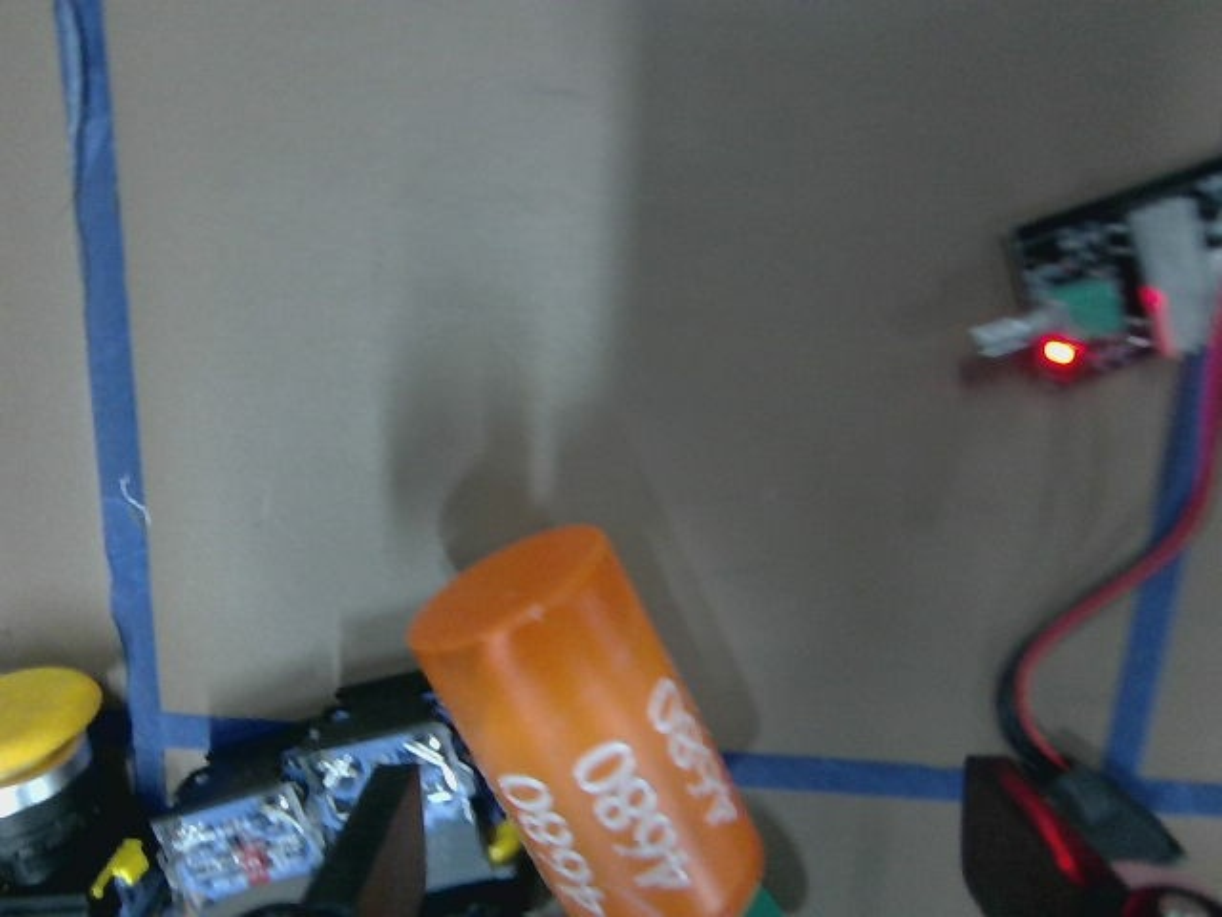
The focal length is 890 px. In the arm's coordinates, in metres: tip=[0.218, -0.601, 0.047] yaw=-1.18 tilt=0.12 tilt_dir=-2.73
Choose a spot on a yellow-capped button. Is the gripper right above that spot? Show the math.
Yellow-capped button: pixel (48, 705)
Where the gripper would land: (679, 736)
Offset right in the picture: about -0.141 m
Offset up in the picture: about -0.003 m
Picture right, in the arm's axes = (cos(yaw), sin(yaw)) = (cos(-1.18), sin(-1.18)) = (0.381, -0.925)
Picture up, in the arm's axes = (-sin(yaw), cos(yaw)) = (0.925, 0.381)
Move = offset right * picture right + offset up * picture up = -0.141 * (0.381, -0.925) + (-0.003) * (0.925, 0.381) = (-0.056, 0.129) m
New position = tip + move = (0.218, -0.601) + (-0.056, 0.129) = (0.162, -0.472) m
Distance to move = sqrt((-0.056)^2 + 0.129^2) = 0.141 m
Lined up (within 0.02 m)? 0.141 >= 0.02, so no
